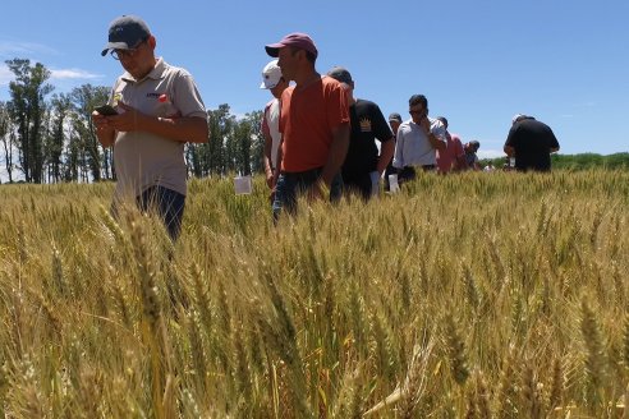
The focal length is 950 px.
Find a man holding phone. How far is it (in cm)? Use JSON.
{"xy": [148, 123], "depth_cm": 448.9}
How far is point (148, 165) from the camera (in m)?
4.674
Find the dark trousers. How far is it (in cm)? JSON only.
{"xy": [161, 207], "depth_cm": 454.9}
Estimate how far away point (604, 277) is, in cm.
305.0
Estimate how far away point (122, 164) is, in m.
4.715
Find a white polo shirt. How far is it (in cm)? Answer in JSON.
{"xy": [148, 147], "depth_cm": 466.6}
